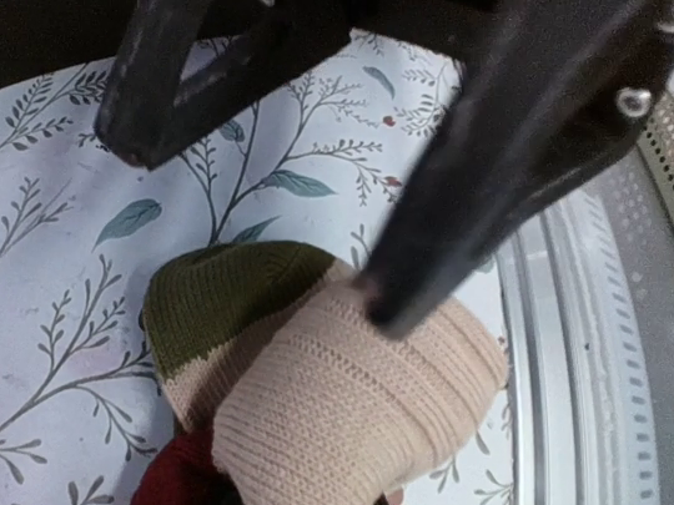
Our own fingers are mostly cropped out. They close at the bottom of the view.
the tan knit at (332, 410) lateral position vs fingertips - 0.5 cm right
the tan knit at (332, 410) vert. offset from the gripper axis, wrist cam - 3.3 cm up
